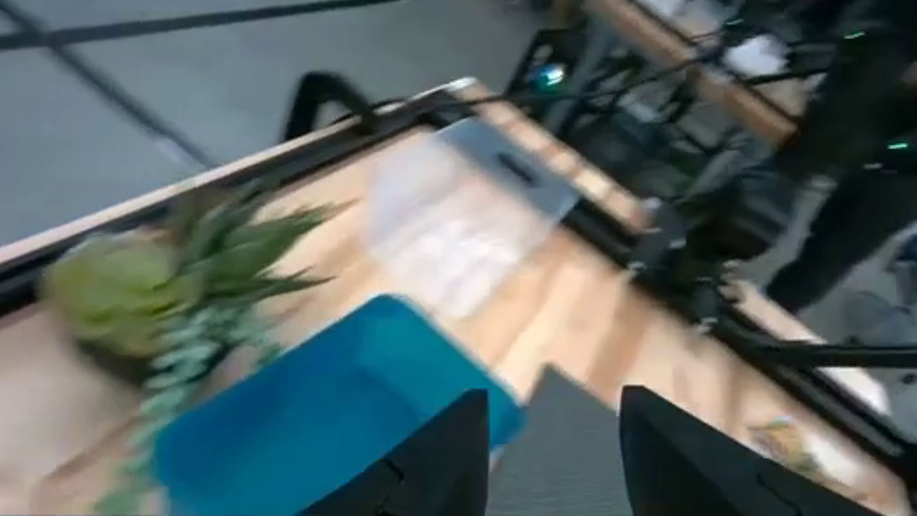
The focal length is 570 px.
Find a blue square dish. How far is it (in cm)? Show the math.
Pixel: (280, 439)
Edge pixels: (154, 467), (470, 360)
Apparent size = sqrt((470 - 154)^2 + (467 - 360)^2) = 334 px
Physical size ≈ 19.2 cm
Depth = focal length * physical size / apparent size = 570 * 19.2 / 334 = 32.8 cm
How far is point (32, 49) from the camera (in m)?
1.650
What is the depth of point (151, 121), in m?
1.698
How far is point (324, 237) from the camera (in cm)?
49.0
